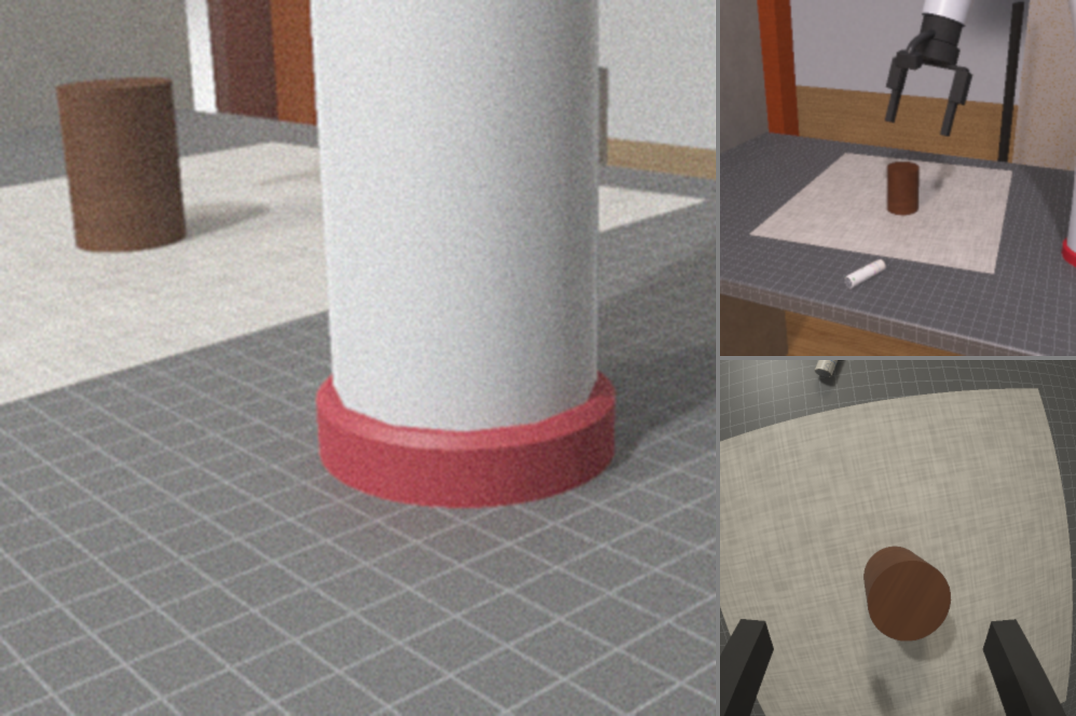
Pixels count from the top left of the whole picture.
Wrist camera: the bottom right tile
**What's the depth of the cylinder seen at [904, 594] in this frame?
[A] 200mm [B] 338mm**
A

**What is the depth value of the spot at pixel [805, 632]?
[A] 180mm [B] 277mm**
B

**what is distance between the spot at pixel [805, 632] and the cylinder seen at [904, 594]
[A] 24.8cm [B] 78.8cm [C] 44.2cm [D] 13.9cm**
D

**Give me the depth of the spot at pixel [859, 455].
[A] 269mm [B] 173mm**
A

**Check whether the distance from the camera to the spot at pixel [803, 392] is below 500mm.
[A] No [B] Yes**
B

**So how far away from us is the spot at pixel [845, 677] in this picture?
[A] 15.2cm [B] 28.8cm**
B

